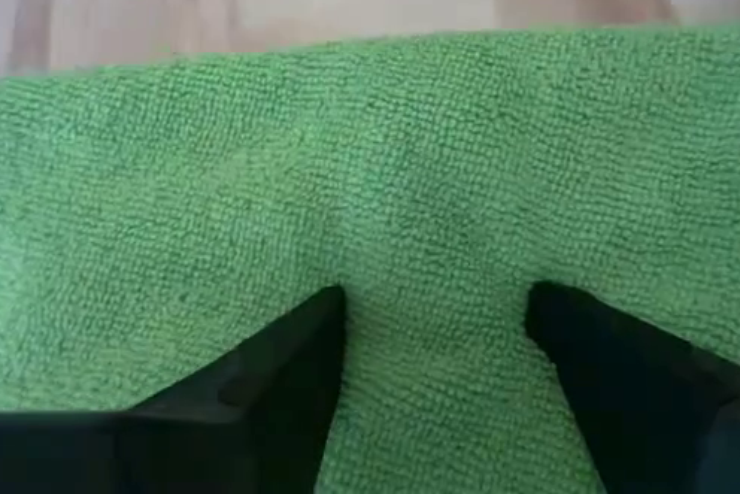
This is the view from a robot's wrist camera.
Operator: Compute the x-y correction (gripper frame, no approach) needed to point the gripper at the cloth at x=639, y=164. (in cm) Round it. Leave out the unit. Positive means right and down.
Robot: [4, -3]
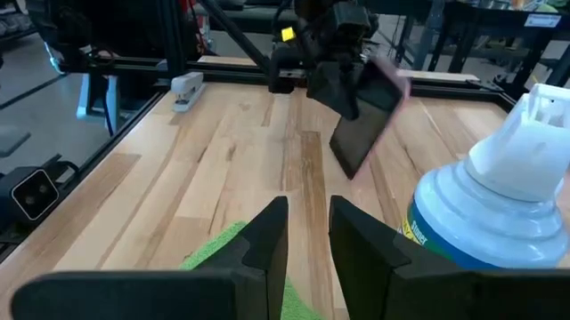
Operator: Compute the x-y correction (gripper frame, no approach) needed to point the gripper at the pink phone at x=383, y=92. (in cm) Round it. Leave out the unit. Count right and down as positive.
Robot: [9, -2]
